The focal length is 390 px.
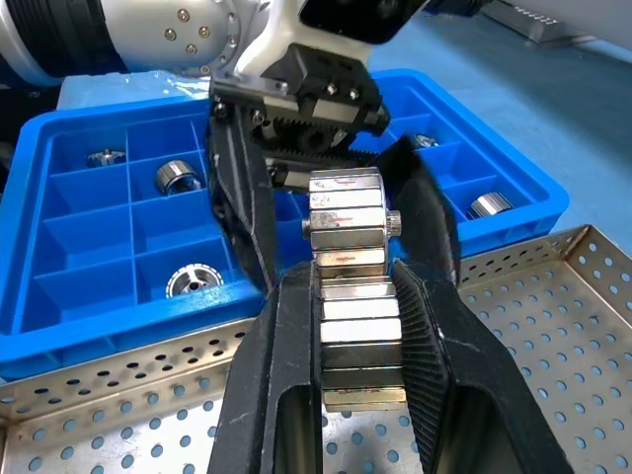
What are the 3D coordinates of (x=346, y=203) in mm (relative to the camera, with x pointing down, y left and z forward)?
(-9, -9, 99)

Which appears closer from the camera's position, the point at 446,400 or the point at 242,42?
the point at 446,400

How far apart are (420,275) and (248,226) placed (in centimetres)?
5.6

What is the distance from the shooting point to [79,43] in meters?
0.184

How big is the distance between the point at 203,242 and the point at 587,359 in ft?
0.824

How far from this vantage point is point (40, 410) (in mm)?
206

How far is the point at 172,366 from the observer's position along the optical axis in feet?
0.718

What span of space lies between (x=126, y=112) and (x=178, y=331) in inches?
8.62

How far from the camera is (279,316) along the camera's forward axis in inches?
2.87

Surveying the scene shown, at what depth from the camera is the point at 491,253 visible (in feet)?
0.854

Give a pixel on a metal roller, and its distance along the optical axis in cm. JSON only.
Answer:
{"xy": [348, 301], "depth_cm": 8.6}

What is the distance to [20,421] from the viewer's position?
0.677ft

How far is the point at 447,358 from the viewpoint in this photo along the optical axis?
62 millimetres

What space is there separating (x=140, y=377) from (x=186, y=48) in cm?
17.6

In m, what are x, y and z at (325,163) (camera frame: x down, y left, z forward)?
(-0.033, -0.006, 0.171)

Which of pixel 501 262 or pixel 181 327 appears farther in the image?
pixel 501 262

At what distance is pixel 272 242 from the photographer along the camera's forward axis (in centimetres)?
11.9

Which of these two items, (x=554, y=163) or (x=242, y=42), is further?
(x=554, y=163)
